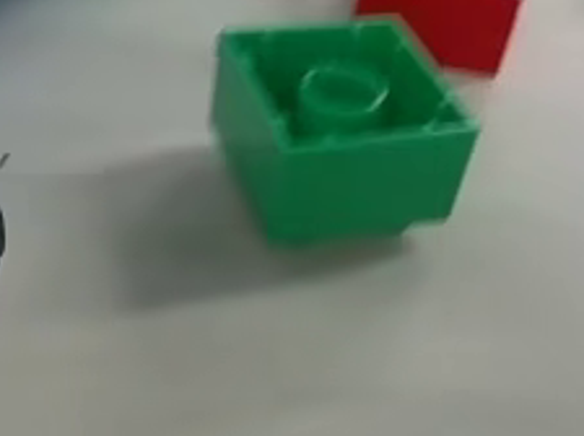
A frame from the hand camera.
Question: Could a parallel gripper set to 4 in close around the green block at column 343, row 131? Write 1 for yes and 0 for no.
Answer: 1

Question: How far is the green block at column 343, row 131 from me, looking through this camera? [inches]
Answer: 6.3 in.

